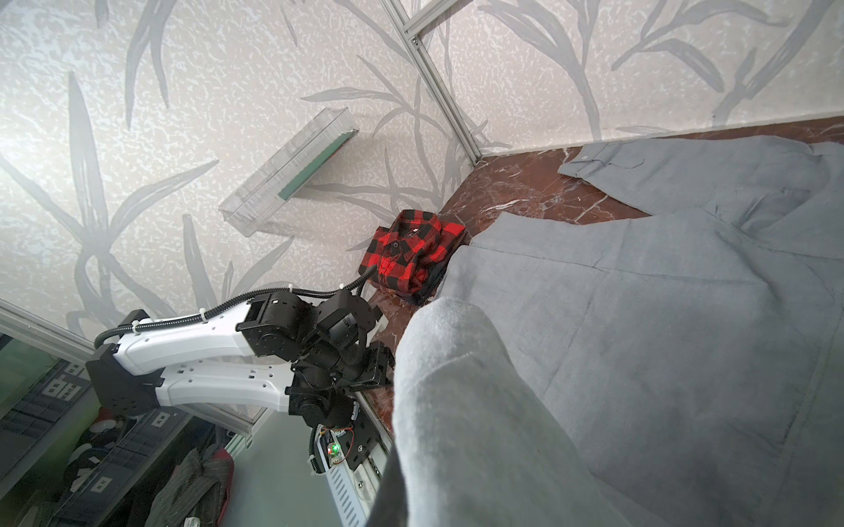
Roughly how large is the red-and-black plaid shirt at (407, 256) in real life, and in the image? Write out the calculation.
Physical span ≈ 20.4 cm
Edge pixels: (393, 290), (428, 212)
Apparent span = √((428 − 393)² + (290 − 212)²) = 85 px
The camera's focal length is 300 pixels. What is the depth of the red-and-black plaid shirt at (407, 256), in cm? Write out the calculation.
Distance = focal length × physical span ÷ apparent span = 300 × 20.4 ÷ 85 = 72.0 cm
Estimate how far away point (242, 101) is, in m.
0.668
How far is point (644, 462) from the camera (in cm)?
30.0
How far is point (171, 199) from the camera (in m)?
0.642
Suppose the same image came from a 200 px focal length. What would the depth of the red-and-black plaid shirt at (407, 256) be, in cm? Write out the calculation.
Distance = focal length × physical span ÷ apparent span = 200 × 20.4 ÷ 85 = 48.0 cm
